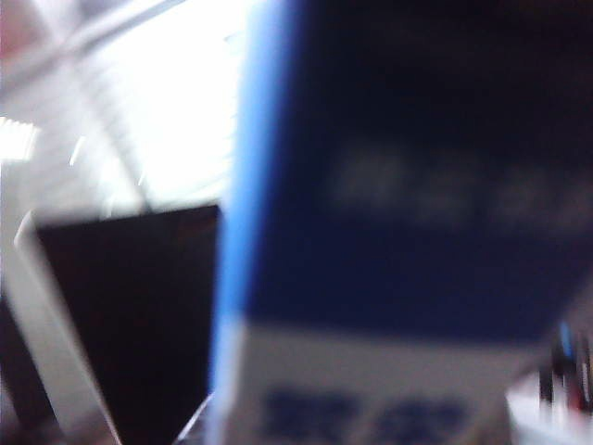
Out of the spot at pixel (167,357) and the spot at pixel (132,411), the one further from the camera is the spot at pixel (167,357).
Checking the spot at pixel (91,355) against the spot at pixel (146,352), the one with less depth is the spot at pixel (91,355).
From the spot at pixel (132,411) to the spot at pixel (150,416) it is 2.7 centimetres.
